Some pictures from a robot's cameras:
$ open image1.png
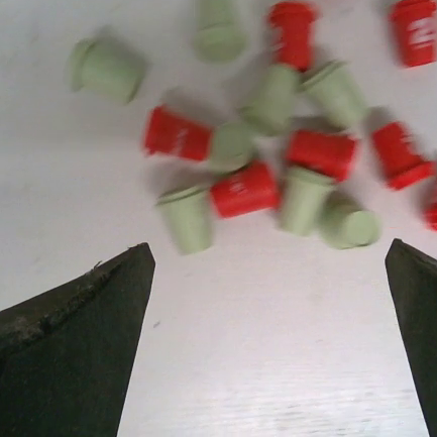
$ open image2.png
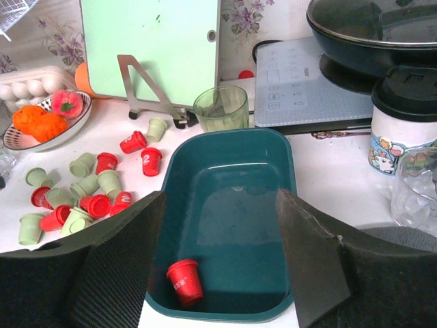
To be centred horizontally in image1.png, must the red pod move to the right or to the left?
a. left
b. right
a. left
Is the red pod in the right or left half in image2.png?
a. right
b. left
b. left
